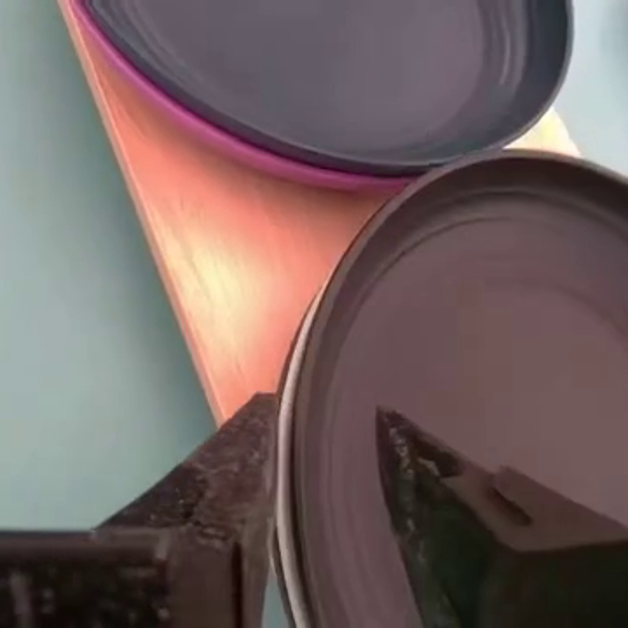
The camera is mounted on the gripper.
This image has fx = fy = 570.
Move the end effector until it points at the dark plate near (375, 88) — how far in each direction, sideways and vertical? Right 2.9 cm and up 6.1 cm.
How much more forward travel do the fingers need to be level with the dark plate near (375, 88)? 12.2 cm.
